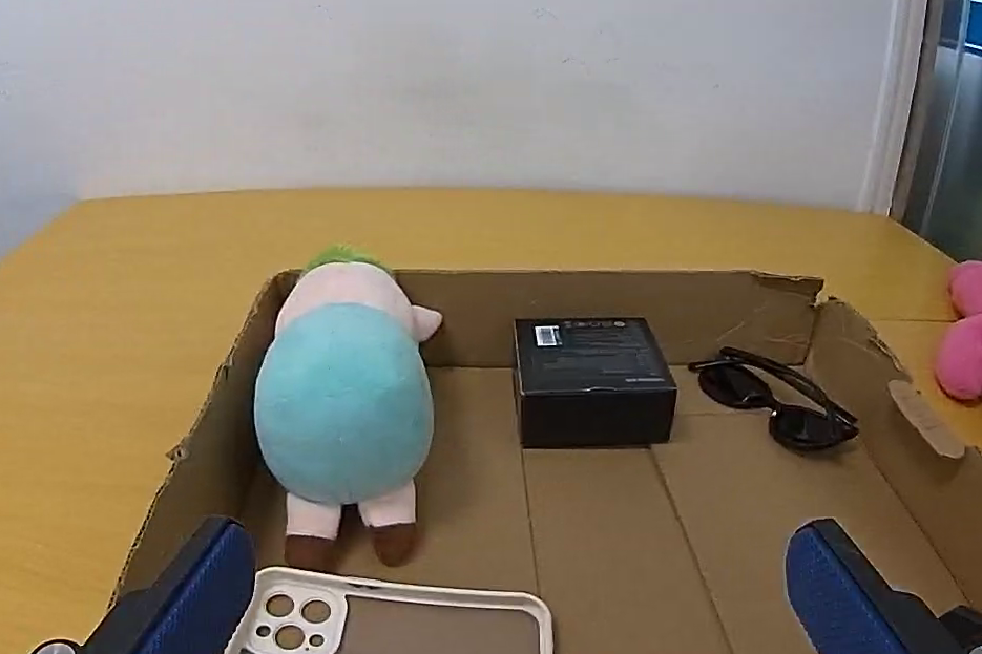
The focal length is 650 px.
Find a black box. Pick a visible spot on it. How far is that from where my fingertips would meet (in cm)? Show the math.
Where the fingertips would meet: at (520, 499), depth ≈ 13.1 cm
Black box: at (591, 384), depth ≈ 39.8 cm
Forward = object depth - fingertip depth = 39.8 - 13.1 = 26.7 cm
Right of the fingertips ≈ 4.4 cm
Down from the fingertips ≈ -0.2 cm
Distance = √(forward² + right² + down²) = √(26.7² + 4.4² + (-0.2)²) = 27.1 cm
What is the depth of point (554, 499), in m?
0.37
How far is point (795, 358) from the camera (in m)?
0.51
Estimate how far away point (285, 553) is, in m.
0.30
